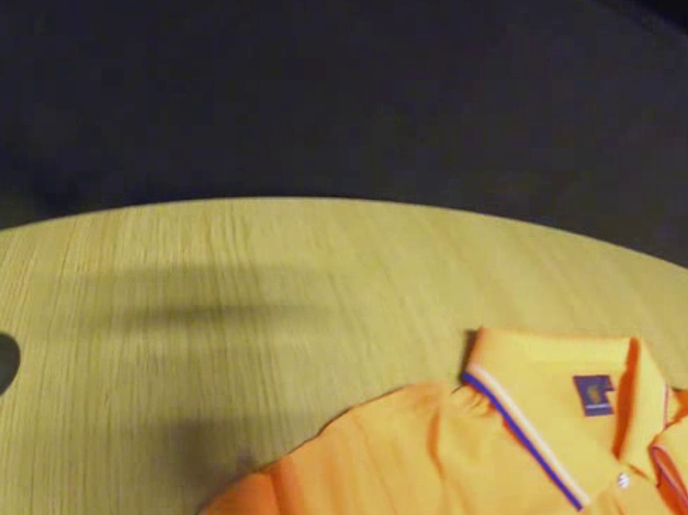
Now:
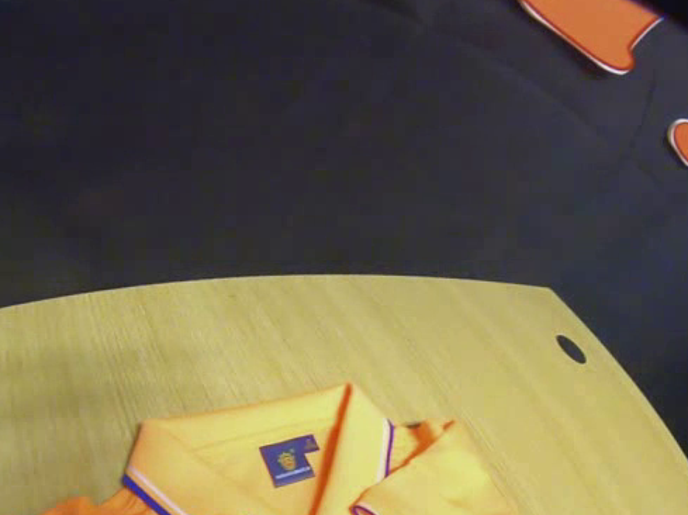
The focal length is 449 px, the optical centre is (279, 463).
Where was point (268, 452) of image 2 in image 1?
[579, 382]
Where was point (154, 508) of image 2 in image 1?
[498, 410]
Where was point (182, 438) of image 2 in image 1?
[520, 350]
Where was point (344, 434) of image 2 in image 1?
[637, 380]
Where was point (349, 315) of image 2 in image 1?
[616, 278]
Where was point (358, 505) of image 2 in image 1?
[654, 446]
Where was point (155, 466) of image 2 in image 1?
[500, 370]
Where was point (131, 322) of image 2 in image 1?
[440, 237]
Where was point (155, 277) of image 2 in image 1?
[457, 202]
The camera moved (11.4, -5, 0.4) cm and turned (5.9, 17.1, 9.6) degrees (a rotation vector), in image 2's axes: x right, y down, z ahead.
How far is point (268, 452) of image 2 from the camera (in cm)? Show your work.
Match in image 1: (579, 382)
Lens distortion: too large to triangulate
Depth ≈ 29.0 cm
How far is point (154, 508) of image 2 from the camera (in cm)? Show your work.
Match in image 1: (498, 410)
Lens distortion: too large to triangulate
Depth ≈ 24.7 cm
